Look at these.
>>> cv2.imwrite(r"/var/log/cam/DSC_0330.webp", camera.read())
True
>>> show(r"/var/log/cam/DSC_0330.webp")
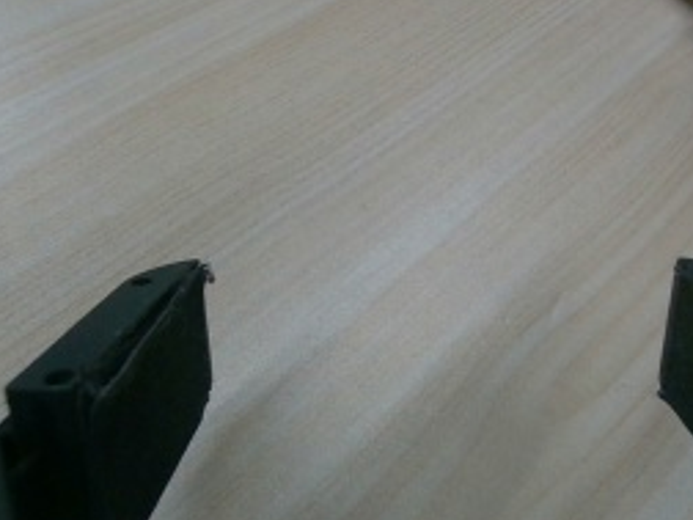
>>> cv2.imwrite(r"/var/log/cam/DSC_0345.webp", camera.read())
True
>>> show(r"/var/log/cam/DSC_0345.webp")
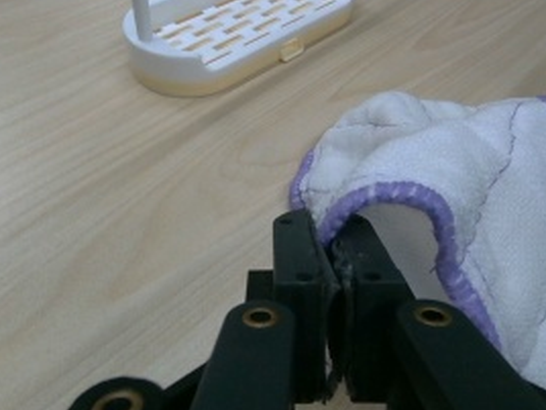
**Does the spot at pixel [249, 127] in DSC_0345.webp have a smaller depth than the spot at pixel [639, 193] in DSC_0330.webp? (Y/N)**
N

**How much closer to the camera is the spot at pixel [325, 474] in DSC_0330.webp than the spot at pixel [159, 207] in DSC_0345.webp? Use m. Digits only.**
0.083

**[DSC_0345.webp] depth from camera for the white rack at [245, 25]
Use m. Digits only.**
0.271

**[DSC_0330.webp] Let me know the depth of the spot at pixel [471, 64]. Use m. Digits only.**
0.171

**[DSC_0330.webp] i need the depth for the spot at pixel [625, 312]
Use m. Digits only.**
0.132

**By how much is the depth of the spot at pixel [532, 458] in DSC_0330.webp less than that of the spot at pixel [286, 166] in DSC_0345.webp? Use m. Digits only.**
0.101

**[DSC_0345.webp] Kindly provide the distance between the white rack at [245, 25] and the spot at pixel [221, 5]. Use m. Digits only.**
0.027

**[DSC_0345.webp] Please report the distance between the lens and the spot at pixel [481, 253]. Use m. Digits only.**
0.101

